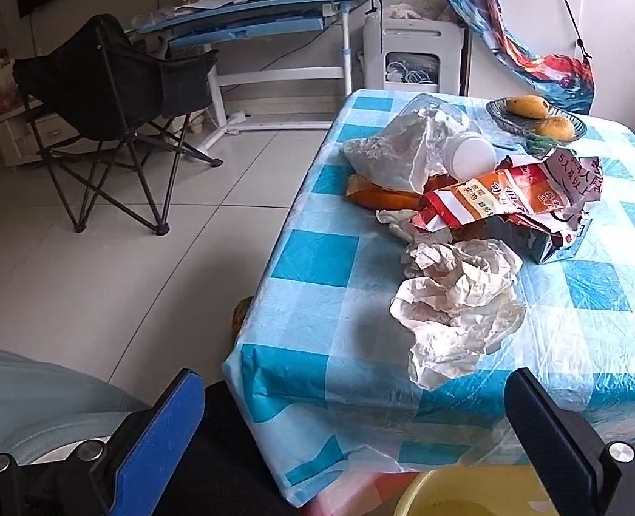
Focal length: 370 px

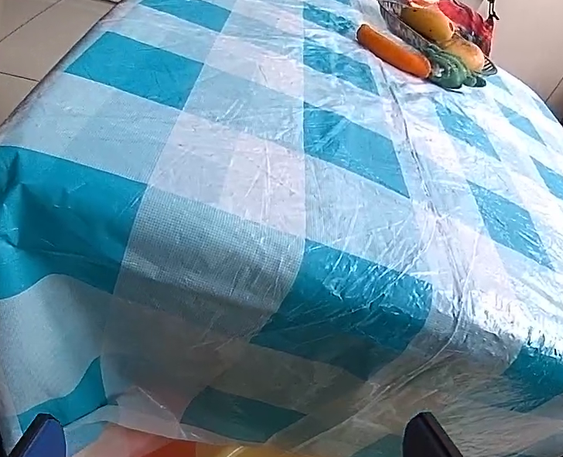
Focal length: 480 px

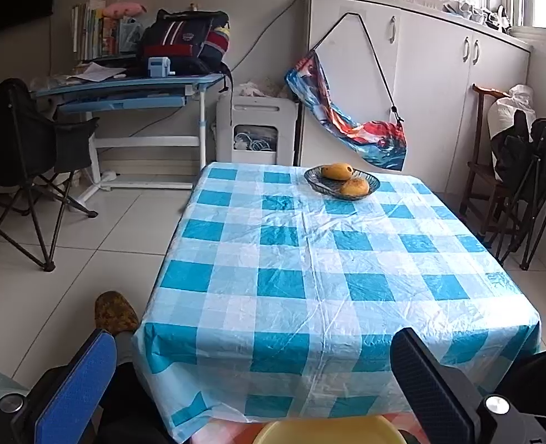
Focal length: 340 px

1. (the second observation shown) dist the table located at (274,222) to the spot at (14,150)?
around 91 mm
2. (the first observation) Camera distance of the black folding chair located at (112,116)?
around 831 mm
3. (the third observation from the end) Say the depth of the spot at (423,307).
around 204 mm
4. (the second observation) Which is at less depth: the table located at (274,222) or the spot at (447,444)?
the spot at (447,444)
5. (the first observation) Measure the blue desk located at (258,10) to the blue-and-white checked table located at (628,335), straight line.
around 1213 mm
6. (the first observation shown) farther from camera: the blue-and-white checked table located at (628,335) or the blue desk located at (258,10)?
the blue desk
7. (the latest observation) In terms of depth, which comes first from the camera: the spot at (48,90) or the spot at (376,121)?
the spot at (48,90)
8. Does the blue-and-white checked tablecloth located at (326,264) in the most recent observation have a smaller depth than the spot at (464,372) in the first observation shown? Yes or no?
no
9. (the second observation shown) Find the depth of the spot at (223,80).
around 228 mm
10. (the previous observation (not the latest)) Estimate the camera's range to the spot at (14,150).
around 138 mm
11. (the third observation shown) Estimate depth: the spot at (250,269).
around 414 mm
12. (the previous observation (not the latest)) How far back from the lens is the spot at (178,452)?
around 293 mm
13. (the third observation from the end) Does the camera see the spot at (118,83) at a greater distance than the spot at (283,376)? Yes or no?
yes
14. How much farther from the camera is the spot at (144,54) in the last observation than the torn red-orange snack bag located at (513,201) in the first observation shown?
889 mm
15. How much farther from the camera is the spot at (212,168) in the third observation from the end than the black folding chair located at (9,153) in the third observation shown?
517 mm
